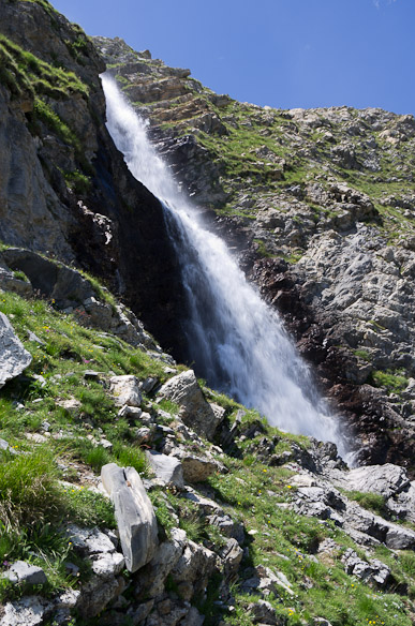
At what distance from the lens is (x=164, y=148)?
1724 inches

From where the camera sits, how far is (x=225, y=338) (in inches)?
998

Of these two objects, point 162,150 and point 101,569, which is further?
point 162,150

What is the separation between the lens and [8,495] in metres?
3.41

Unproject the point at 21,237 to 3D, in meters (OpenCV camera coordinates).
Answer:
(-6.08, -2.47, 14.63)

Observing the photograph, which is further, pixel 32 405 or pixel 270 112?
pixel 270 112

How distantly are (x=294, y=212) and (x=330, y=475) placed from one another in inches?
1006

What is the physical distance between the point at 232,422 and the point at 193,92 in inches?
2065

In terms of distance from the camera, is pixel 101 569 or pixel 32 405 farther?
pixel 32 405

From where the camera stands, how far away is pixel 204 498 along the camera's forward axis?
6706mm

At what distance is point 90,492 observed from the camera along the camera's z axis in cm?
427

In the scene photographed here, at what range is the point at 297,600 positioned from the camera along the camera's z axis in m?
6.34

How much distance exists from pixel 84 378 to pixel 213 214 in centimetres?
3146

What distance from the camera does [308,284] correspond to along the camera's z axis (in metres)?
31.1

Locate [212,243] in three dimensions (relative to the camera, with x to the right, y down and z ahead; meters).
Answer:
(0.38, -4.99, 32.55)

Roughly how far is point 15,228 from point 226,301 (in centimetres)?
1503

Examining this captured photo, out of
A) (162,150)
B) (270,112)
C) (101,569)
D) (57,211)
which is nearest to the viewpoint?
(101,569)

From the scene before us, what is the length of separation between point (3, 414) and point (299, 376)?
2300 cm

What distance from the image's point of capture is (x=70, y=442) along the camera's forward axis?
5.22 metres

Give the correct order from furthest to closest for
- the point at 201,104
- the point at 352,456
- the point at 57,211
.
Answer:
the point at 201,104, the point at 352,456, the point at 57,211

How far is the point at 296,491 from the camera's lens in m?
10.7

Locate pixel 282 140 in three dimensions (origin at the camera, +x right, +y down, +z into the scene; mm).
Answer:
(8396, -19253, 51078)

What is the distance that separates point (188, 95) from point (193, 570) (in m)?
56.0
